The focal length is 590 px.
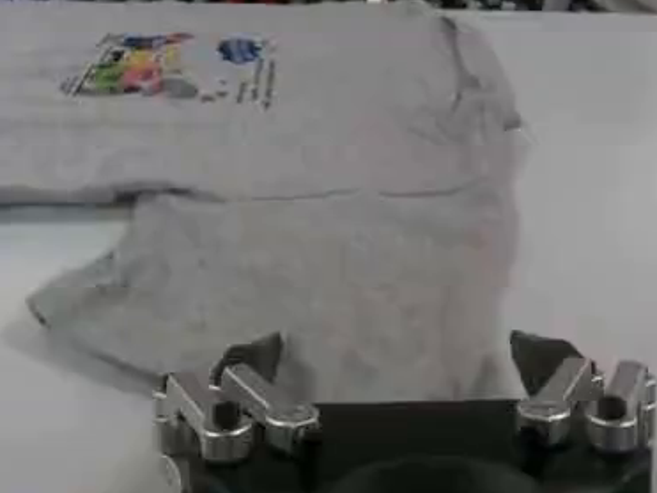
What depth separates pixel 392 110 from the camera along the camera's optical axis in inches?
15.96

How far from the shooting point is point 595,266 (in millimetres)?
273

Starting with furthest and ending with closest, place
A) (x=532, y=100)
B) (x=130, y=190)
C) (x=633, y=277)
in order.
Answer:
(x=532, y=100)
(x=130, y=190)
(x=633, y=277)

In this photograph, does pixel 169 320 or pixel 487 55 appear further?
pixel 487 55

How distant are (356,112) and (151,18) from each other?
0.275 metres

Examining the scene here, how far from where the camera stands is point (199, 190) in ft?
1.066

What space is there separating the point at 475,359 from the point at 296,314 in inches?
2.96

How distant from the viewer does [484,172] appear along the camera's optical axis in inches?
13.38

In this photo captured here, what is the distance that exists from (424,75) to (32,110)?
282 mm

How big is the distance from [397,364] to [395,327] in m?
0.020

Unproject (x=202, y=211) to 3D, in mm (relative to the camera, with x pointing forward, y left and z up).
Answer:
(308, 64, 18)

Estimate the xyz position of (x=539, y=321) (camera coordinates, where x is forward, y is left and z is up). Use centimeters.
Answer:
(24.5, -9.1, -3.2)

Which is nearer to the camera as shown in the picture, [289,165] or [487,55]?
[289,165]

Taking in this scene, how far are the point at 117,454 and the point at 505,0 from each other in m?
1.451

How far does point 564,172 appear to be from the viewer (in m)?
0.345

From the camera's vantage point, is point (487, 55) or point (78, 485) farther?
point (487, 55)

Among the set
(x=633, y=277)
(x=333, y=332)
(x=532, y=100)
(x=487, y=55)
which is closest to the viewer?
(x=333, y=332)

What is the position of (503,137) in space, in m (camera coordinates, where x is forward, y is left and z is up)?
(0.381, -0.118, 0.073)

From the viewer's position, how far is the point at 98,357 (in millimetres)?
234

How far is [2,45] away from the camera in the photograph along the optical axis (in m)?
0.499

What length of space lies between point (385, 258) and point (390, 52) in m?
0.285

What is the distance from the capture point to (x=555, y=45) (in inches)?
20.87

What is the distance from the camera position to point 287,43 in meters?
0.515
